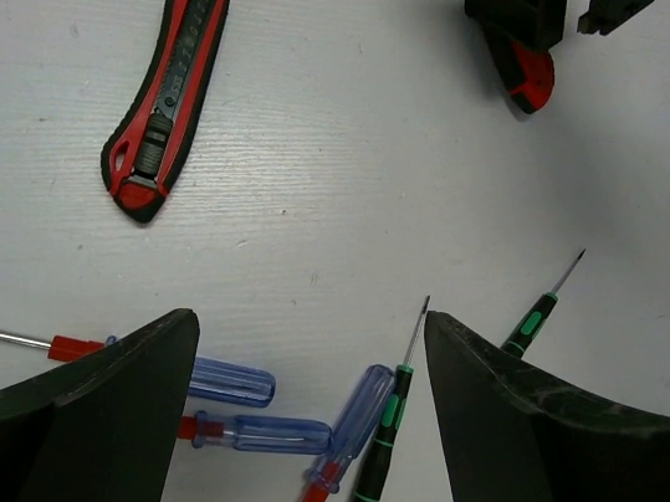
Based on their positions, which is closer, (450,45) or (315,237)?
(315,237)

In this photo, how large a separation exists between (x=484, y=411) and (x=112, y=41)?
27.4 cm

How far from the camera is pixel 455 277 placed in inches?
13.23

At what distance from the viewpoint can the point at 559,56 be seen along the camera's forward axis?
0.373 metres

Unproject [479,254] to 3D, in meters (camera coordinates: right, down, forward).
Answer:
(0.101, 0.002, 0.343)

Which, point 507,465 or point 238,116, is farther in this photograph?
point 238,116

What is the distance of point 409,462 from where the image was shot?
0.320m

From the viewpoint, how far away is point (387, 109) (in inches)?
12.72

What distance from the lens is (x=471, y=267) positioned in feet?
1.118

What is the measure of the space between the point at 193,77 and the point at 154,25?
0.137 feet

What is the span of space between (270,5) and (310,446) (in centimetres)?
26.7

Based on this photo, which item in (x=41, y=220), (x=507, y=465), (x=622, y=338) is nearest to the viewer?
(x=507, y=465)

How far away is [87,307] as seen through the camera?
259mm

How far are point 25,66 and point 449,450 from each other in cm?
27.5

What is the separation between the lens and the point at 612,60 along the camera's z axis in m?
0.390

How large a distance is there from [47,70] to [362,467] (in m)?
0.294

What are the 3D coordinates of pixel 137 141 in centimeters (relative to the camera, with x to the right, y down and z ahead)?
(-10.4, -5.8, 25.6)

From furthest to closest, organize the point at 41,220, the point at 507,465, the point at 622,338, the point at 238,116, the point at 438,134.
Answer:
1. the point at 622,338
2. the point at 438,134
3. the point at 238,116
4. the point at 41,220
5. the point at 507,465

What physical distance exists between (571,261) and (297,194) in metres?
0.217

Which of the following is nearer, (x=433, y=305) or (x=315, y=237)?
(x=315, y=237)

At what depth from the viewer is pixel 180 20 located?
0.267 metres

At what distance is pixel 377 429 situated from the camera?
0.308 metres

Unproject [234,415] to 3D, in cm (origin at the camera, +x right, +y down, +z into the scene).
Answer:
(-5.9, 9.6, 27.9)
